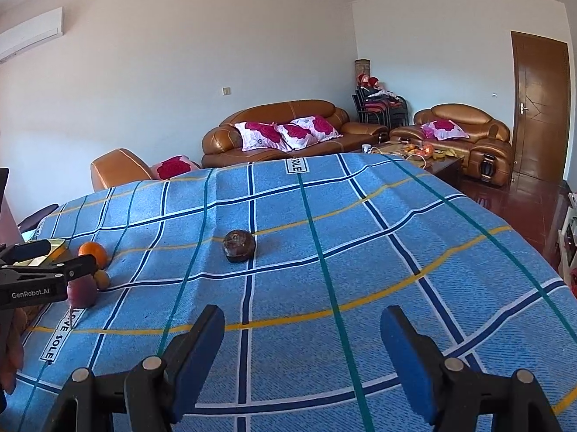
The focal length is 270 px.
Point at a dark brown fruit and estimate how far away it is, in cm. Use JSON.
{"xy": [238, 245], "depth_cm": 30.1}
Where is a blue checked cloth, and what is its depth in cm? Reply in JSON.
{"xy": [341, 243], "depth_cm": 29.4}
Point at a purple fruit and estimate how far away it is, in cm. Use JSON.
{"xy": [81, 293], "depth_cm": 22.9}
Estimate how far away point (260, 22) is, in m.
2.494
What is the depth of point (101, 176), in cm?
115.7
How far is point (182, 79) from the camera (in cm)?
221.9
